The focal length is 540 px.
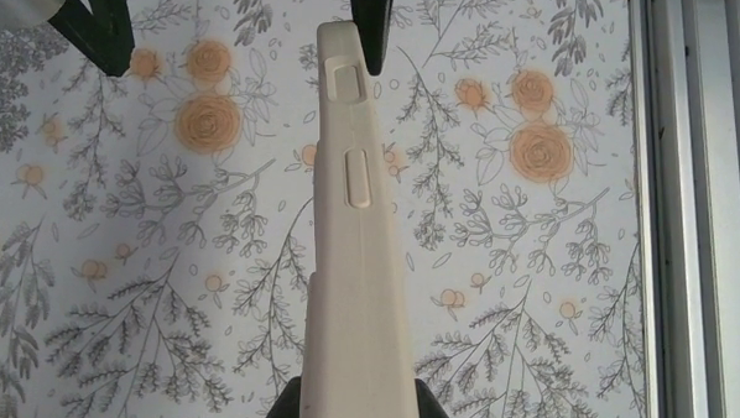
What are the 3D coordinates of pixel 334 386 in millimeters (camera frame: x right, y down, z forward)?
(-5, 23, 70)

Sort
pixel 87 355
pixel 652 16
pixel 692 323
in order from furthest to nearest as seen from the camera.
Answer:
1. pixel 652 16
2. pixel 692 323
3. pixel 87 355

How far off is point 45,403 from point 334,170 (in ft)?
0.874

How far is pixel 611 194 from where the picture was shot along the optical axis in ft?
1.089

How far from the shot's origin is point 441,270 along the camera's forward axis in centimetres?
31.2

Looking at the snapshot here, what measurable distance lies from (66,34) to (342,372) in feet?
0.517

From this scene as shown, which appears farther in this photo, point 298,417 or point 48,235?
point 48,235

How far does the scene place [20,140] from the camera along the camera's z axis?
306 mm

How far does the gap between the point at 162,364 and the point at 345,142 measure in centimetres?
23.1

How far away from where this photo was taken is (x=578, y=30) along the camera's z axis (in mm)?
356

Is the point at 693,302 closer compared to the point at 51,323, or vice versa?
the point at 51,323

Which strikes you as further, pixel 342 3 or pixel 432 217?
pixel 342 3

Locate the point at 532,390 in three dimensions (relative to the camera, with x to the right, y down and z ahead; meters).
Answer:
(0.091, 0.101, 0.301)

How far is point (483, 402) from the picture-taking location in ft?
0.975

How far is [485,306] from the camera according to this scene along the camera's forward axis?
1.015ft

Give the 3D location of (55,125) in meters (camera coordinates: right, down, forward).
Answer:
(-0.187, -0.050, 0.310)

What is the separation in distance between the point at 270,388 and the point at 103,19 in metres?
0.198

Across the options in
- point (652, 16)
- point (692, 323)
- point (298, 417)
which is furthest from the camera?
point (652, 16)

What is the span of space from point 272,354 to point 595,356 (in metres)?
0.183

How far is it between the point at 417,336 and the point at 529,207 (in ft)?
0.338

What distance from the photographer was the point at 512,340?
30.6 centimetres

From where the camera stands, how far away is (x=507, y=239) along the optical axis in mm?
320

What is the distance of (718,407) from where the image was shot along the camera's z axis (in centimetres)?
30.7
